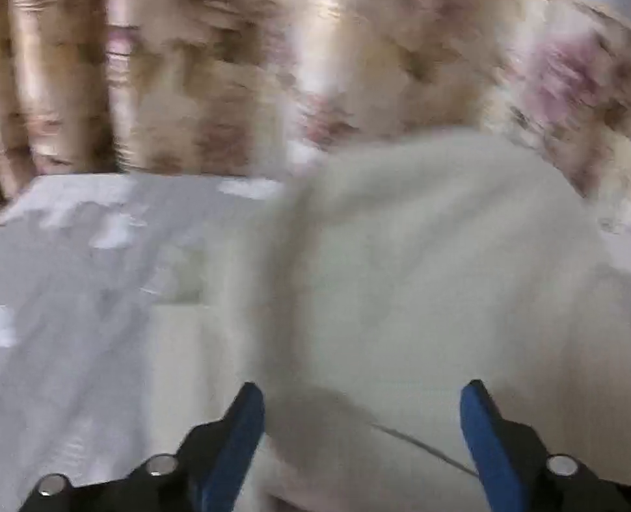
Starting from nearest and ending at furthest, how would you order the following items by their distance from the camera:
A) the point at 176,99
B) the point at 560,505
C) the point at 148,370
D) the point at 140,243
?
1. the point at 560,505
2. the point at 148,370
3. the point at 140,243
4. the point at 176,99

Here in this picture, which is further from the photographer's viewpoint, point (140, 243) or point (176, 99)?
point (176, 99)

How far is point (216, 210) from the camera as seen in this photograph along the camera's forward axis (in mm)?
346

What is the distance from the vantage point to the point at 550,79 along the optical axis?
1.152 ft

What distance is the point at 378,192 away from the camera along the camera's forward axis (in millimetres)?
194

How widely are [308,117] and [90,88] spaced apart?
0.907 ft

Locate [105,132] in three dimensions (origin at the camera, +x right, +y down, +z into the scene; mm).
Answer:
(-268, -157, 441)

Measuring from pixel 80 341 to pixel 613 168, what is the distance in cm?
66.2

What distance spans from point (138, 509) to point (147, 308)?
0.215 m

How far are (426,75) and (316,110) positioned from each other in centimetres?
13.9

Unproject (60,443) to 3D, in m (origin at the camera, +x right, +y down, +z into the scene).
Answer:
(-0.149, 0.102, 0.175)

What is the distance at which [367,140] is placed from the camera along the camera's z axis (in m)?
0.380

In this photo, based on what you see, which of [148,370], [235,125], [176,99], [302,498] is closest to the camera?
[302,498]

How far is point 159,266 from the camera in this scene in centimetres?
28.9

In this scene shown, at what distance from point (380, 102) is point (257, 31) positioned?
16.9 cm

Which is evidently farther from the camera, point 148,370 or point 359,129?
point 359,129

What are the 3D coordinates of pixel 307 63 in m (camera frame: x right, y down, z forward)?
(-0.011, -0.174, 0.331)

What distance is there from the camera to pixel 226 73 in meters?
0.423

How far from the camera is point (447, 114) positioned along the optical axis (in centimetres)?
45.1

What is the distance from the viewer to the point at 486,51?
1.278ft

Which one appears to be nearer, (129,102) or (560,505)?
(560,505)

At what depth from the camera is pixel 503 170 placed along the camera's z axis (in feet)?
0.636

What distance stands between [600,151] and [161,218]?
574 millimetres
